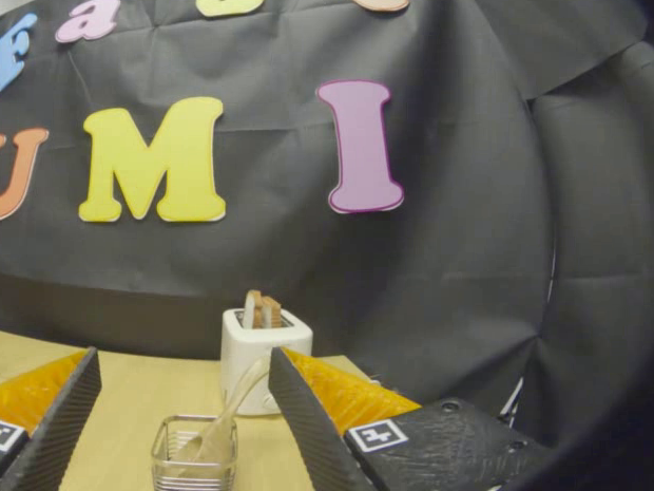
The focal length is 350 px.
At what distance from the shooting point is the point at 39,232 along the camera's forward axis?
1.921 feet

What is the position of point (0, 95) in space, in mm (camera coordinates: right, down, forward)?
(-918, -535, 595)

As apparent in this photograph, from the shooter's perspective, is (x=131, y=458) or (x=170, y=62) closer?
(x=131, y=458)

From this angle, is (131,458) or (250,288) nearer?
(131,458)

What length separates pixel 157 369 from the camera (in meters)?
0.577

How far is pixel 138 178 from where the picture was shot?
0.626m

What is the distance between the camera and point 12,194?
1.896 ft

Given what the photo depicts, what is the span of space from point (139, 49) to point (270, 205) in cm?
58.1

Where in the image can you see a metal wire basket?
(195, 461)

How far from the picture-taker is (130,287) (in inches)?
24.07

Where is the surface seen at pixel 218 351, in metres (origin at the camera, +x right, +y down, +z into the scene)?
(-0.202, 0.243, 0.647)

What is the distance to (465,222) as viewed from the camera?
67.8 centimetres

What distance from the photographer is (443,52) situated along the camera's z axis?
0.674 metres

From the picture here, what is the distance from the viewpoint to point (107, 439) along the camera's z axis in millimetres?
305

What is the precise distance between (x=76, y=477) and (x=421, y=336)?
63.8 centimetres

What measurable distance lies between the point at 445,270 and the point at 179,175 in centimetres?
58.0

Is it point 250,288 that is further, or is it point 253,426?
point 250,288

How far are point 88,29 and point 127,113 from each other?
1.442ft
